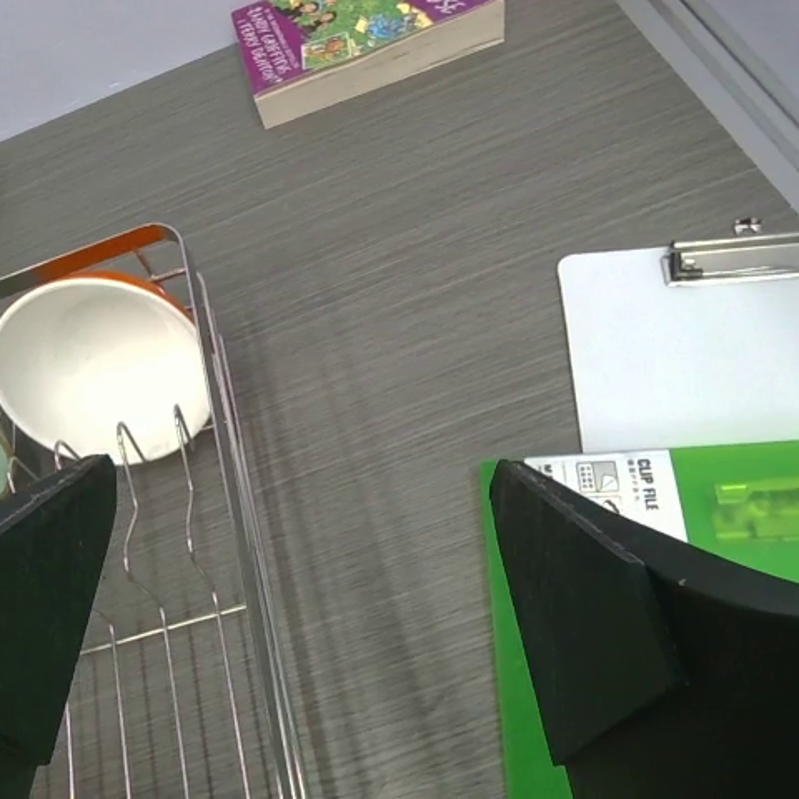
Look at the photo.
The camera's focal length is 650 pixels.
Estimate the camera's range to the rack at [235, 500]. ~10.8 inches
I'd like the distance from the camera to the clipboard at [699, 352]. ~14.1 inches
From fingertips to the cream bowl at [94, 368], what's the distance? ~9.2 inches
Is the clipboard at [699, 352] located at the right of the gripper, in this picture? yep
